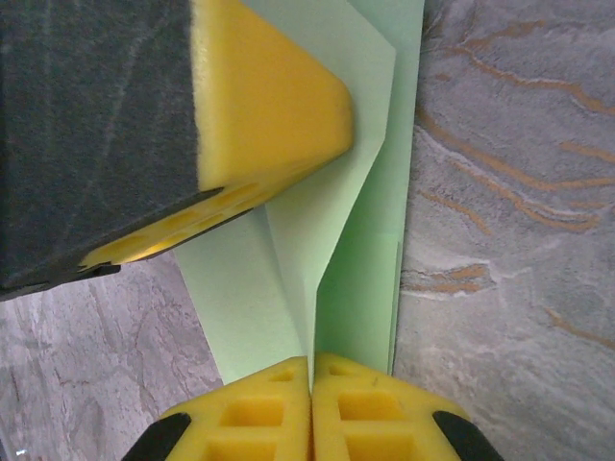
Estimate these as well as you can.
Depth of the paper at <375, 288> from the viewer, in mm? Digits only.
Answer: 89
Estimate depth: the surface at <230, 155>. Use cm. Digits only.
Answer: 6.0
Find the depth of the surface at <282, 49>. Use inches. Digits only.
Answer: 2.8
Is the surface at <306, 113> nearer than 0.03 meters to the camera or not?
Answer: no
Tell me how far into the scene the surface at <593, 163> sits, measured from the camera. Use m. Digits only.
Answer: 0.067
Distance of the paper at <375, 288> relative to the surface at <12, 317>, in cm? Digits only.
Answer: 30.0
